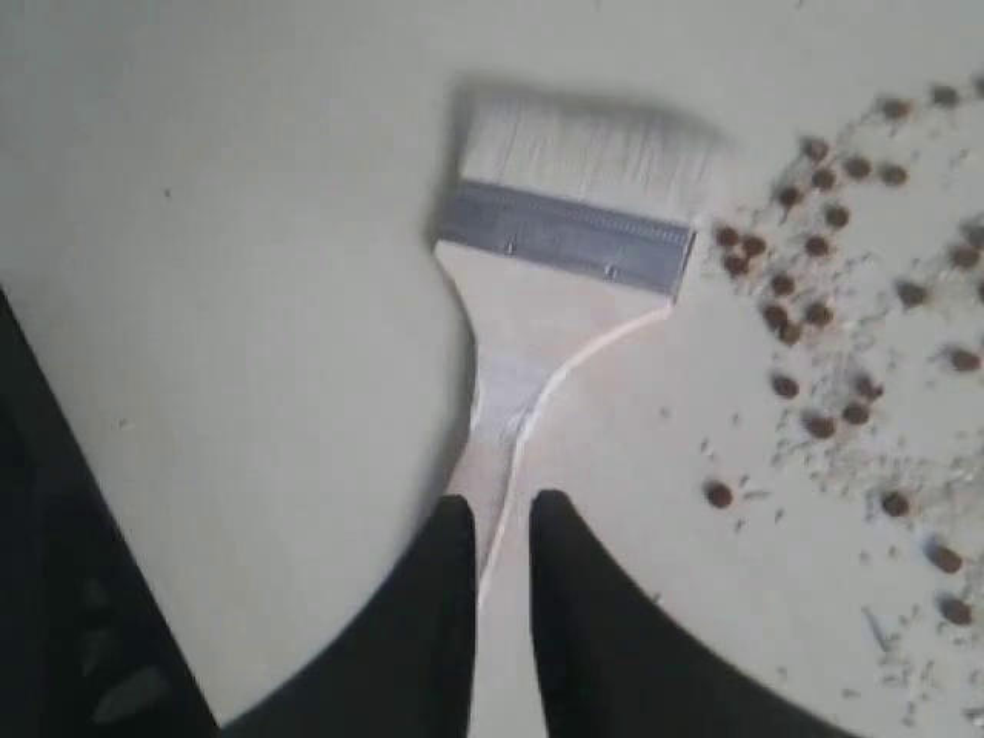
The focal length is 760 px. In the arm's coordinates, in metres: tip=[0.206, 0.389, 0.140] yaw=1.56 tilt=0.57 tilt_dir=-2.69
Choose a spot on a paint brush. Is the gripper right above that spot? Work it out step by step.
Paint brush: pixel (561, 248)
Going straight down, the gripper lands at: (603, 497)
Offset right in the picture ~ -0.015 m
Offset up in the picture ~ 0.091 m
Picture right, in the arm's axes = (cos(yaw), sin(yaw)) = (cos(1.56), sin(1.56)) = (0.011, 1.000)
Picture up, in the arm's axes = (-sin(yaw), cos(yaw)) = (-1.000, 0.011)
Move = offset right * picture right + offset up * picture up = -0.015 * (0.011, 1.000) + 0.091 * (-1.000, 0.011) = (-0.091, -0.014) m
Goal = tip + move = (0.206, 0.389) + (-0.091, -0.014) = (0.115, 0.375) m
Distance to move = sqrt((-0.091)**2 + (-0.014)**2) = 0.092 m
Lined up (within 0.02 m)? 0.092 >= 0.02, so no
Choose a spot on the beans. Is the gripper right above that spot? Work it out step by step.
Beans: pixel (818, 314)
Going straight down, the gripper lands at: (603, 497)
Offset right in the picture ~ 0.073 m
Offset up in the picture ~ 0.064 m
Picture right, in the arm's axes = (cos(yaw), sin(yaw)) = (cos(1.56), sin(1.56)) = (0.011, 1.000)
Picture up, in the arm's axes = (-sin(yaw), cos(yaw)) = (-1.000, 0.011)
Move = offset right * picture right + offset up * picture up = 0.073 * (0.011, 1.000) + 0.064 * (-1.000, 0.011) = (-0.063, 0.074) m
Goal = tip + move = (0.206, 0.389) + (-0.063, 0.074) = (0.143, 0.463) m
Distance to move = sqrt((-0.063)**2 + 0.074**2) = 0.097 m
Lined up (within 0.02 m)? 0.097 >= 0.02, so no
